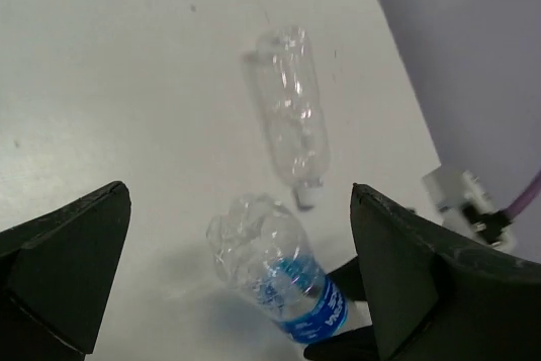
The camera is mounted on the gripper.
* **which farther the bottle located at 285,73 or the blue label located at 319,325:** The bottle.
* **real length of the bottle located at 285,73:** 220 millimeters.
